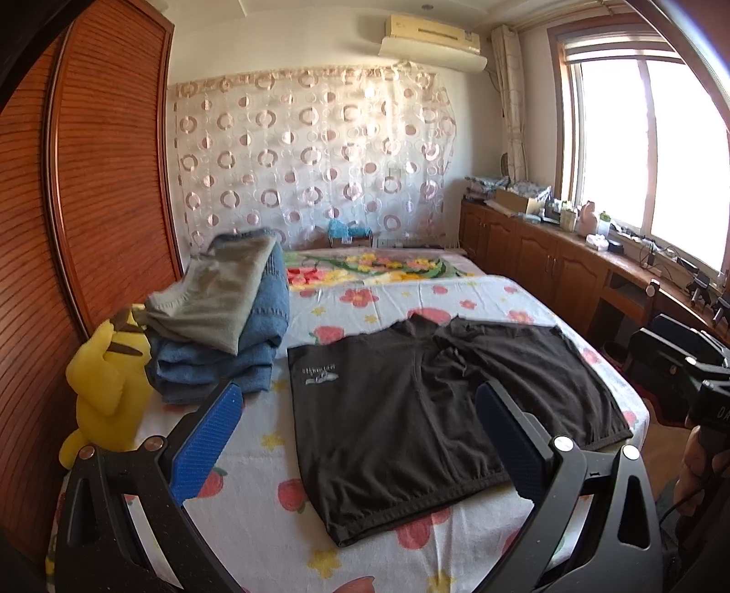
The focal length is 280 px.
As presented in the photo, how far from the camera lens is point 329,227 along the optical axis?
81.70 inches

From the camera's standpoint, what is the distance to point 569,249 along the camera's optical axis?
1.247 metres

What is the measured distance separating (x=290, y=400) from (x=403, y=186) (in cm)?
205.9

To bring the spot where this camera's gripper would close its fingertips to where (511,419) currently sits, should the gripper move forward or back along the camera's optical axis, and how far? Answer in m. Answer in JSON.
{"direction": "back", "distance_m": 0.052}

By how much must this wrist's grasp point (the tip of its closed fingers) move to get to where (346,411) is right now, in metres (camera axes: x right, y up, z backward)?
(-0.012, -0.067, -0.150)

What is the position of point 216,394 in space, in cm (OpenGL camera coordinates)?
(-5.3, -3.1, -9.4)

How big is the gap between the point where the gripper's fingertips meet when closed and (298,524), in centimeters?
15.2

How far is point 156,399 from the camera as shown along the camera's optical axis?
282mm

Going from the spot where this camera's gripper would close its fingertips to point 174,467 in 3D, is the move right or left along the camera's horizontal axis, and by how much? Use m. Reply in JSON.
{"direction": "left", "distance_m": 0.050}

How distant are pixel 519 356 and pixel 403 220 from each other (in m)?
1.962

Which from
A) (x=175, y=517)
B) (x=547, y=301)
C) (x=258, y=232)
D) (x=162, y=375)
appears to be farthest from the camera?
(x=547, y=301)

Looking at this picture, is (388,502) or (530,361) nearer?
(388,502)

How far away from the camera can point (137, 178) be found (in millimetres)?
746

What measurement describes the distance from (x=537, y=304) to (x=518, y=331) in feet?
0.505

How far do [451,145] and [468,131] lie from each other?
0.220 meters

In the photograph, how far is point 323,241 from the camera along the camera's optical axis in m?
2.132

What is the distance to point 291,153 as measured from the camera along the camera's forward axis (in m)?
1.782

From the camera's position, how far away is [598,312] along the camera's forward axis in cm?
112.3

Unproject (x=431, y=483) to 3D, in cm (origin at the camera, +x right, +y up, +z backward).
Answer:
(6.1, -14.5, -20.6)

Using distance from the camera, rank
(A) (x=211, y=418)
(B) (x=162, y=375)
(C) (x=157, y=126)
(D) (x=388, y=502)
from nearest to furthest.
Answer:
(A) (x=211, y=418), (D) (x=388, y=502), (B) (x=162, y=375), (C) (x=157, y=126)

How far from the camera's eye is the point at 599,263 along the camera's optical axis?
1.059m

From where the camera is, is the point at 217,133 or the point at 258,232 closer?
the point at 258,232

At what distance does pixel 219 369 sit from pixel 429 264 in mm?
1331

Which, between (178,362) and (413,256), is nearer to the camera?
(178,362)

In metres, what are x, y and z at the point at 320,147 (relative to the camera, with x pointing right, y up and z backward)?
(-0.278, 1.181, -1.805)

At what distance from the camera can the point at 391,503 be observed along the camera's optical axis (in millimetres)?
191

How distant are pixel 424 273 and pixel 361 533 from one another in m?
1.258
